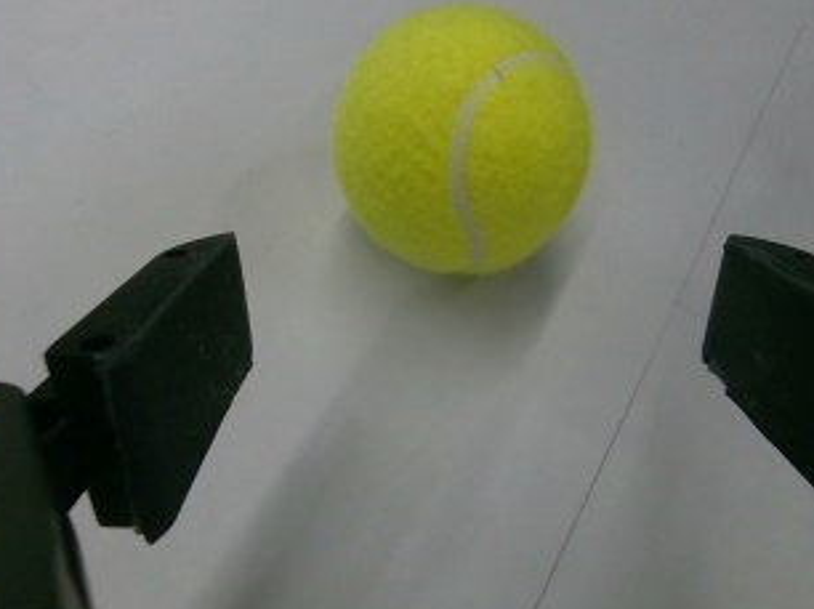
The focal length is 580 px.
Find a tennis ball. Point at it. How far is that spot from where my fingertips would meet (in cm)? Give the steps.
Where the fingertips would meet: at (466, 291), depth ≈ 10.8 cm
Tennis ball: at (464, 118), depth ≈ 12.1 cm
Ahead = object depth − fingertip depth = 12.1 − 10.8 = 1.3 cm
Right of the fingertips ≈ 0.0 cm
Down from the fingertips ≈ -3.7 cm
Distance = √(ahead² + right² + down²) = √(1.3² + 0.0² + (-3.7)²) = 3.9 cm
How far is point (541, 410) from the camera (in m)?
0.15
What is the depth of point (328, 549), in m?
0.13
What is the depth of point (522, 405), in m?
0.15
